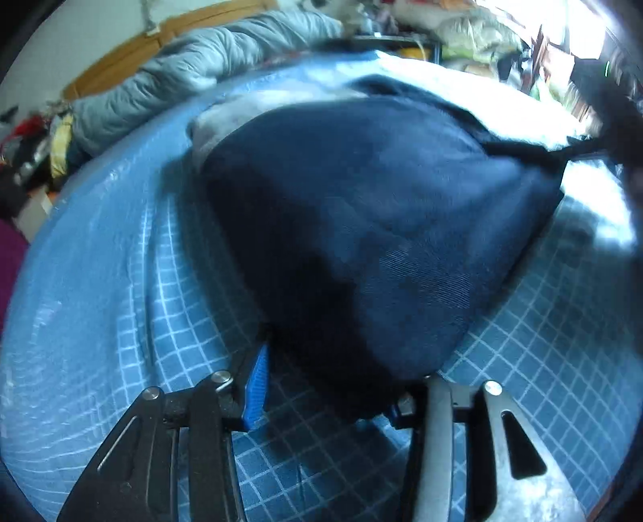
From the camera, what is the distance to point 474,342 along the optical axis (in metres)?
0.11

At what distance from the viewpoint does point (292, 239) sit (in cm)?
10.7

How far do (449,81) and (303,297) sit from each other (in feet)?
2.08

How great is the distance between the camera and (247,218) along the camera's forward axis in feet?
0.44

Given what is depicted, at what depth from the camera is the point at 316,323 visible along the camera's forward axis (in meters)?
0.09

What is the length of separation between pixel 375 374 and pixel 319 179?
0.301ft

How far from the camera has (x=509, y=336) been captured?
0.339 feet

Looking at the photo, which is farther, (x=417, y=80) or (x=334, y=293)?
(x=417, y=80)

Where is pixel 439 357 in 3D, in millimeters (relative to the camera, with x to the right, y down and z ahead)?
(47, 35, 82)

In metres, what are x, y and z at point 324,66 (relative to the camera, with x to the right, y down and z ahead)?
(0.023, -0.641, 0.600)

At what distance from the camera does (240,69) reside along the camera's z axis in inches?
31.64

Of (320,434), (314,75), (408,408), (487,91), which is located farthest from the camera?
(314,75)

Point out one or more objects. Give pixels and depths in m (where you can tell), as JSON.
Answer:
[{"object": "blue checked bed sheet", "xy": [120, 281]}, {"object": "dark blue garment", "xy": [361, 209], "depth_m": 0.104}]

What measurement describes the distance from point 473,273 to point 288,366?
96 millimetres

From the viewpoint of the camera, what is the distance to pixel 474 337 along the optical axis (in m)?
0.11

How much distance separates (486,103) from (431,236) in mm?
462

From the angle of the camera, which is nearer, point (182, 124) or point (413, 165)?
point (413, 165)

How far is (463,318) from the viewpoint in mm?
88
